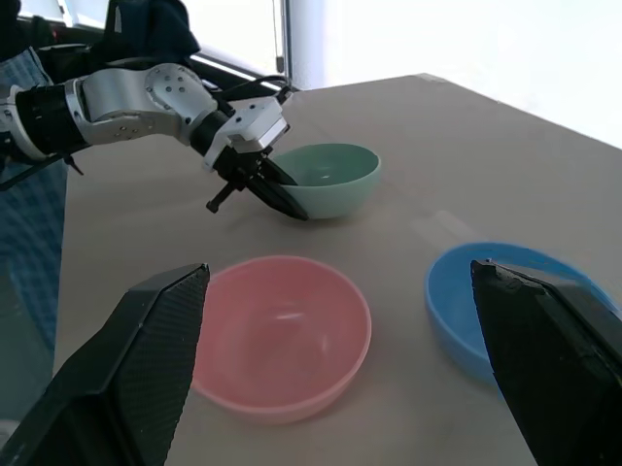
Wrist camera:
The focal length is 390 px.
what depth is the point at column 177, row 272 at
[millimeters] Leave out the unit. 91
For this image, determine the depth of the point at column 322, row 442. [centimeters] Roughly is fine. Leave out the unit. 25
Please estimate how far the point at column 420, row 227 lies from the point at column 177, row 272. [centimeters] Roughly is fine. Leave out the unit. 39
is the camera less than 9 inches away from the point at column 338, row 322 No.
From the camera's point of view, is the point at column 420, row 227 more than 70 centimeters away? No.
